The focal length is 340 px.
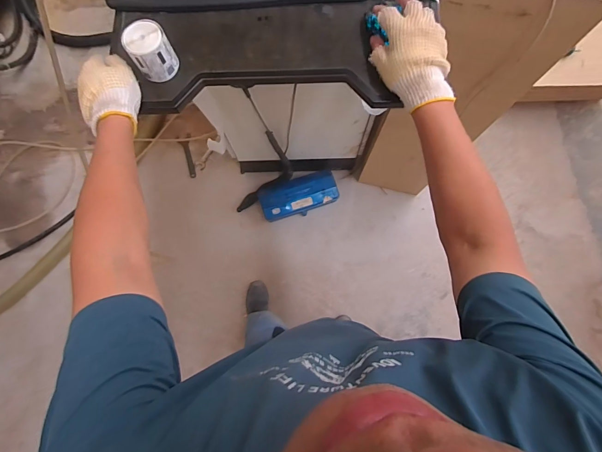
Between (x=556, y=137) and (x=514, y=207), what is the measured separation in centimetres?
43.0

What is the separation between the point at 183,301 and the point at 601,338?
179.5 centimetres

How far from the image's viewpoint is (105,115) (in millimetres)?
477

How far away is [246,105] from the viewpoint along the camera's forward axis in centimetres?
119.2

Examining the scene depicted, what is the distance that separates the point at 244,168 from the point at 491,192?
1.36 metres

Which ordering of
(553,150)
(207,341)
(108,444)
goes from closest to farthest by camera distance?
(108,444) < (207,341) < (553,150)

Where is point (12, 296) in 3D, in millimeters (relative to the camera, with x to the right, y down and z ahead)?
(-1274, 311, 1479)

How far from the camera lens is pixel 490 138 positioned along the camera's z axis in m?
1.73

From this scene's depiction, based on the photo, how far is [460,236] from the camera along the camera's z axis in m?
0.45

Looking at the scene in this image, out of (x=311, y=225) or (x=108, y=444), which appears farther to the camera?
(x=311, y=225)

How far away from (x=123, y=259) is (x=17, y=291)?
1.56m

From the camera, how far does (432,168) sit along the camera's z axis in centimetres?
47.9

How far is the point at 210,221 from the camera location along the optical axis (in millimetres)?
1627

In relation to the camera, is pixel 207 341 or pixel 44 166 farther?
pixel 44 166

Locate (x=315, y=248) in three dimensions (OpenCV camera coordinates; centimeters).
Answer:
(6.5, 10.3, 153.9)

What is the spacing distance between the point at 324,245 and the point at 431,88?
1.10 metres

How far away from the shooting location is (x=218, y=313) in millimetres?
1482

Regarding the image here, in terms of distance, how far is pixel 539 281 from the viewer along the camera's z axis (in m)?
1.52

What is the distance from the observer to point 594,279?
4.737 feet

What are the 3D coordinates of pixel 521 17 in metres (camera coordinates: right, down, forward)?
(0.435, -0.409, 0.659)

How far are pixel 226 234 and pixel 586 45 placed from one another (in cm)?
186.3

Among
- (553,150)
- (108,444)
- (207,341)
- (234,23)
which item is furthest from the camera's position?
(553,150)
